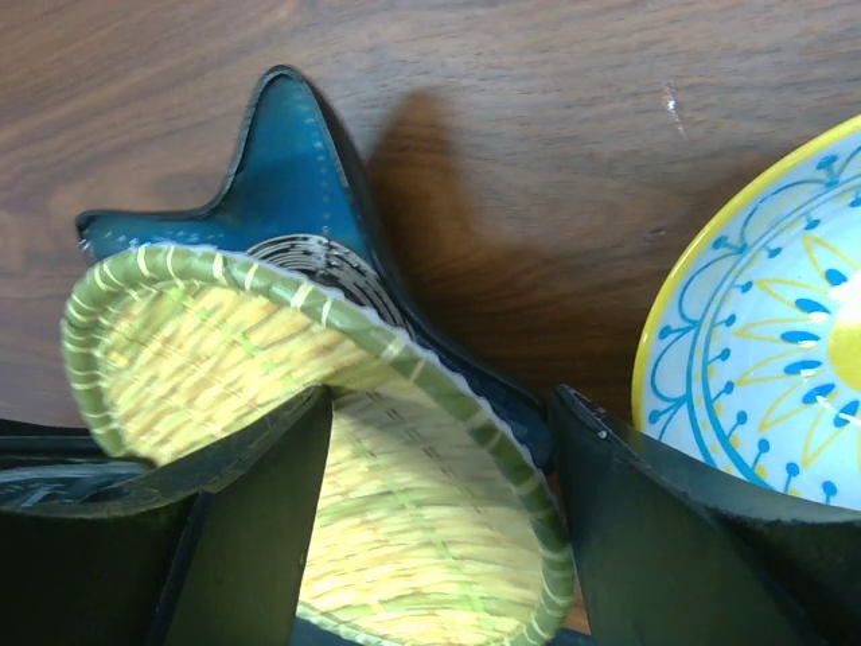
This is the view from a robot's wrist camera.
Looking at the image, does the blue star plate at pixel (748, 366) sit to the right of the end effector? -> yep
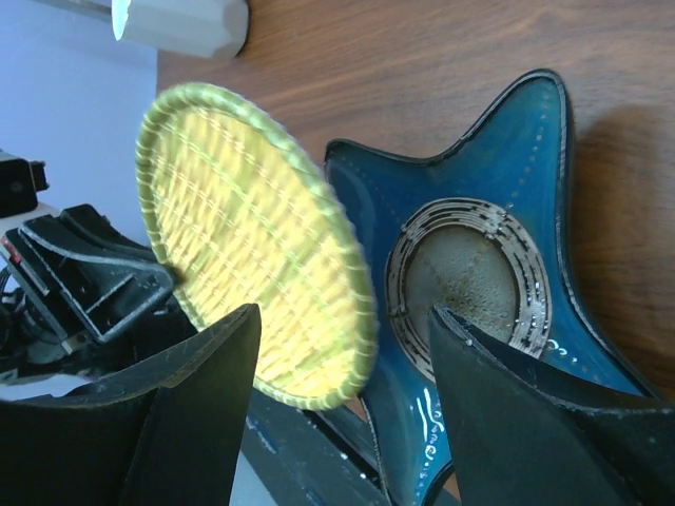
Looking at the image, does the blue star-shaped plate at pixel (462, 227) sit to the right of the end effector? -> yep
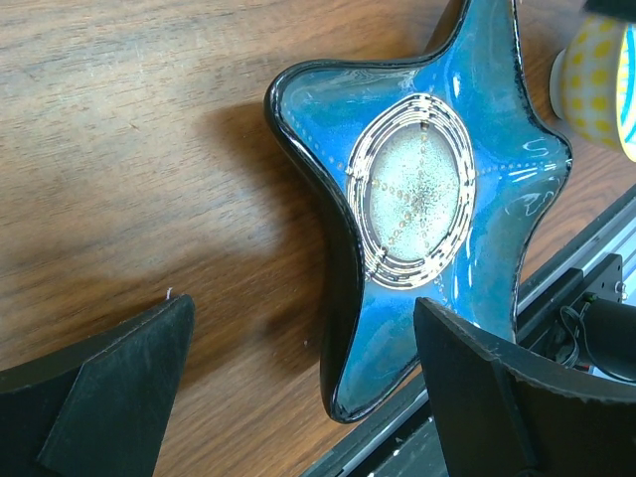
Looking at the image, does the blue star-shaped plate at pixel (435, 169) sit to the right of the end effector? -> yep
